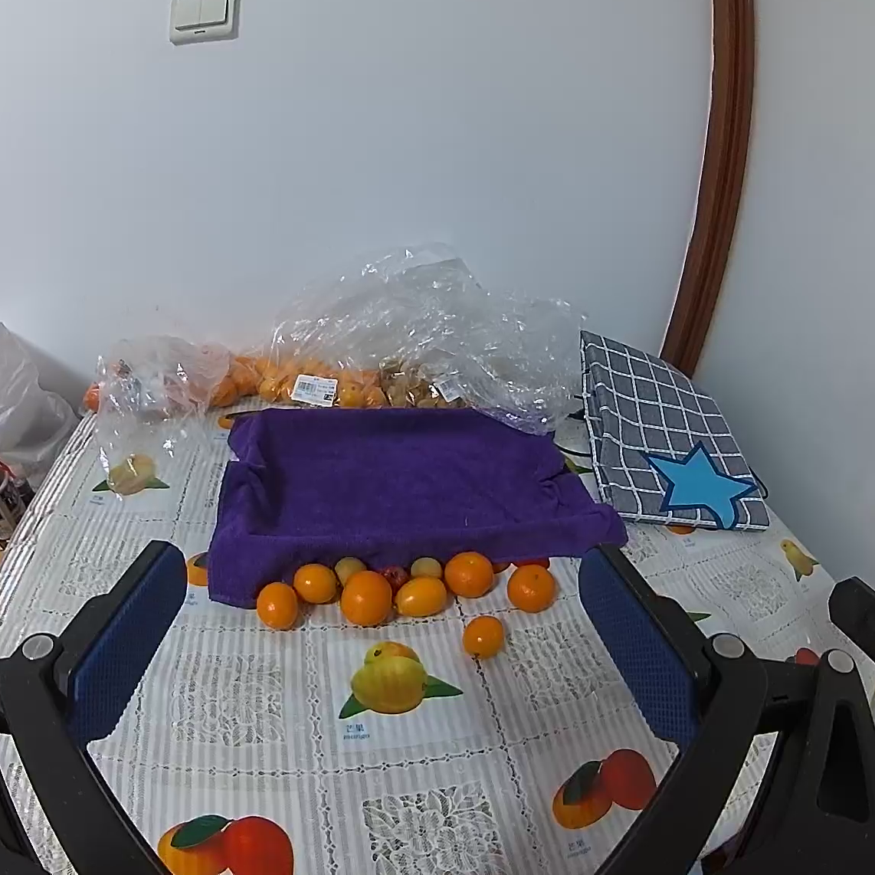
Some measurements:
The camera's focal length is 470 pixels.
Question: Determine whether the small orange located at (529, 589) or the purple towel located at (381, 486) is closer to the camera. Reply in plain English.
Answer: From the camera's viewpoint, the closer of the small orange located at (529, 589) and the purple towel located at (381, 486) is the small orange.

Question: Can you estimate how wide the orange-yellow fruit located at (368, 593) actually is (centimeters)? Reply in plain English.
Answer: The real width of the orange-yellow fruit located at (368, 593) is roughly 3.8 cm.

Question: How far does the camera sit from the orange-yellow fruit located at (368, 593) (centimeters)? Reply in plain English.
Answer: From the viewpoint of this photo, the orange-yellow fruit located at (368, 593) is 32.8 cm away.

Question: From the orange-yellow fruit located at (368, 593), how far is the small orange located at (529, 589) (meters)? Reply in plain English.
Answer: A string stretched from the orange-yellow fruit located at (368, 593) to the small orange located at (529, 589) would measure 0.131 m.

